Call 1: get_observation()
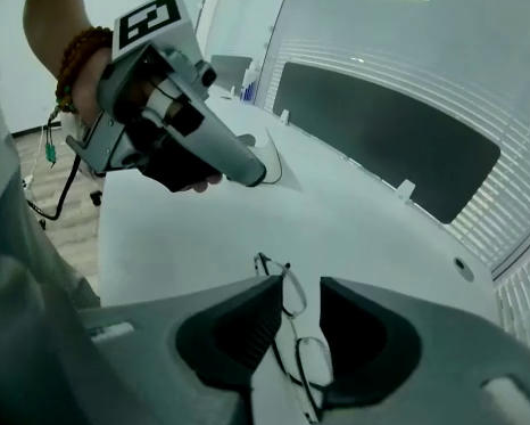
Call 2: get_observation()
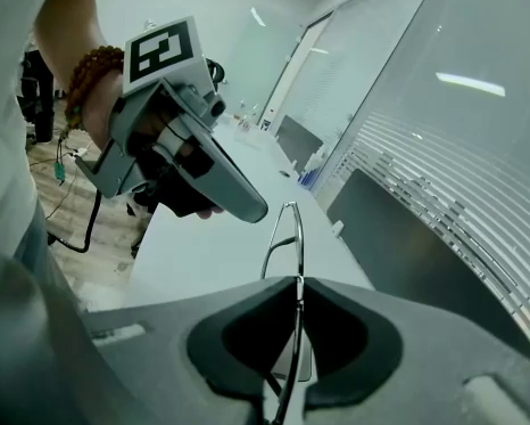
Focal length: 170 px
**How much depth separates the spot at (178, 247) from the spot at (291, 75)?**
I'd say 41.4 inches.

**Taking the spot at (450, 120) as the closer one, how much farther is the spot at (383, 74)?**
Around 8.5 inches deeper.

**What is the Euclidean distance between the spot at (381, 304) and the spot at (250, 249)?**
They're about 17.0 inches apart.

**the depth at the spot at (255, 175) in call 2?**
It's roughly 31.5 inches from the lens.

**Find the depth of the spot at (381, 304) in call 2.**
Roughly 2.3 inches from the viewpoint.

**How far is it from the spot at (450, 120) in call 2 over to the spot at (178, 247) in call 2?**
About 32.8 inches, straight-line.

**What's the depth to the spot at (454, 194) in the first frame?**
About 10.3 inches.

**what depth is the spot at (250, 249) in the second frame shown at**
Depth: 18.8 inches.

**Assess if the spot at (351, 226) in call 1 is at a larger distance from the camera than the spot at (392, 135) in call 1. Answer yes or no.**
no

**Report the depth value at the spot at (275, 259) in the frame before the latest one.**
Depth: 9.2 inches.

